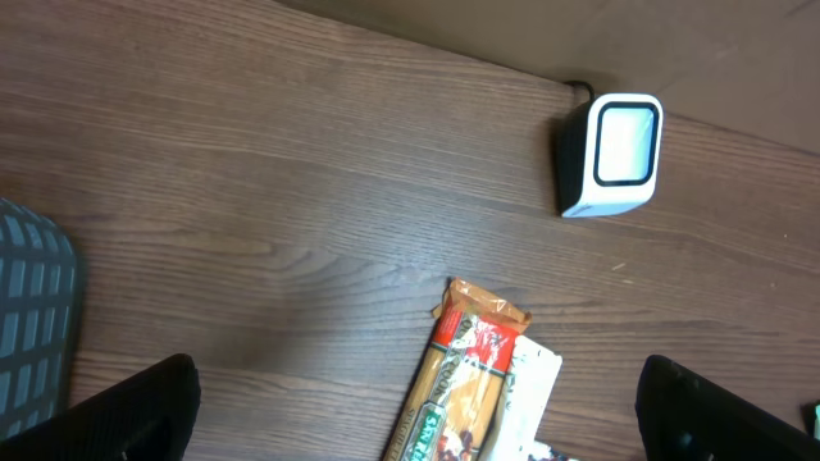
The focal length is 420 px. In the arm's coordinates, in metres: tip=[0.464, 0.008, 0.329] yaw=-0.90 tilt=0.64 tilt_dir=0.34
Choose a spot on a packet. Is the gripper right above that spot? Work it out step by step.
Packet: pixel (449, 410)
Where the gripper would land: (331, 312)
Error right in the image ≈ 0.113 m
Error up in the image ≈ -0.092 m
Image right, in the arm's axes = (cos(yaw), sin(yaw)) = (cos(-0.90), sin(-0.90)) = (0.622, -0.783)
Image up, in the arm's axes = (-sin(yaw), cos(yaw)) = (0.783, 0.622)
Move = error right × image right + error up × image up = 0.113 × (0.622, -0.783) + (-0.092) × (0.783, 0.622) = (-0.002, -0.146) m
Goal = tip + move = (0.464, 0.008) + (-0.002, -0.146) = (0.462, -0.138) m
Distance to move = √((-0.002)² + (-0.146)²) = 0.146 m
Lined up (within 0.02 m)? 0.146 ≥ 0.02, so no
